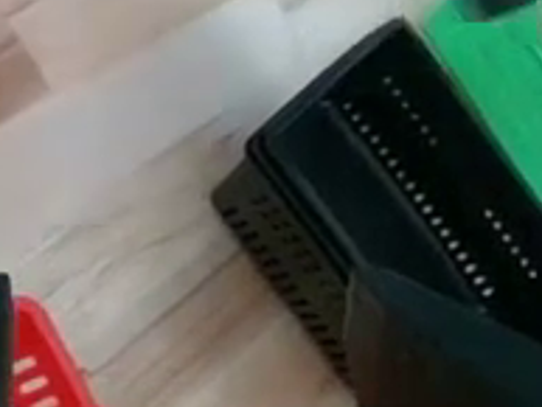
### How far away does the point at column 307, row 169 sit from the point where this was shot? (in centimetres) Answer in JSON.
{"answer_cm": 43.1}

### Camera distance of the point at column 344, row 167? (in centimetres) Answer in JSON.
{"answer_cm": 44.6}

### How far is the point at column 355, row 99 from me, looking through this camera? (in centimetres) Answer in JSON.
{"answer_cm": 44.1}

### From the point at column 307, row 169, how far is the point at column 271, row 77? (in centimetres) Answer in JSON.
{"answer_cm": 5.4}

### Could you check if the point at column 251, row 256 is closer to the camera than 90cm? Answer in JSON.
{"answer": true}

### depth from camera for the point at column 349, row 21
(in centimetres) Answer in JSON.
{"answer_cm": 50.5}

